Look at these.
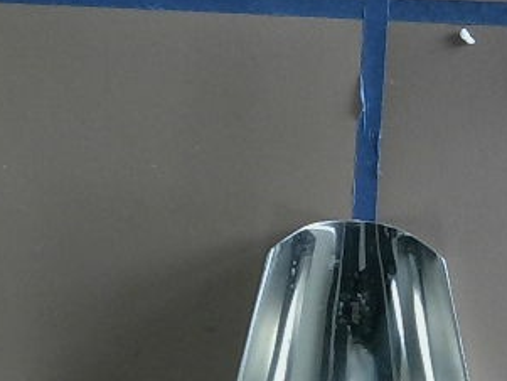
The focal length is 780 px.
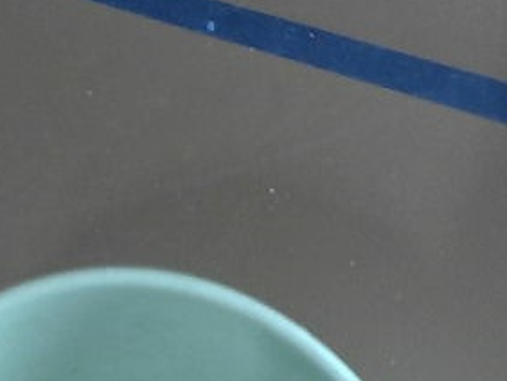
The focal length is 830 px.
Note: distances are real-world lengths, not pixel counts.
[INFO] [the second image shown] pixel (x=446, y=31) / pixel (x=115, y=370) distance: 11.4 cm.
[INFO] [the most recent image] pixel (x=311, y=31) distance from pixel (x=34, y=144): 8.3 cm.
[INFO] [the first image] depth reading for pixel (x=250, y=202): 33.0 cm.
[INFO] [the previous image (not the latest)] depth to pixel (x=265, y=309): 30.5 cm.
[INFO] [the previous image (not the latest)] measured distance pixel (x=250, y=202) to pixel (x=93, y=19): 10.2 cm.
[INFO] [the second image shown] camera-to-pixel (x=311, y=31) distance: 21.6 cm.
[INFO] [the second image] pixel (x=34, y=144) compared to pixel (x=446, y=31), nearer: Pixel (x=446, y=31).
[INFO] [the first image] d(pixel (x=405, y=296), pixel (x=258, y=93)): 10.4 cm.
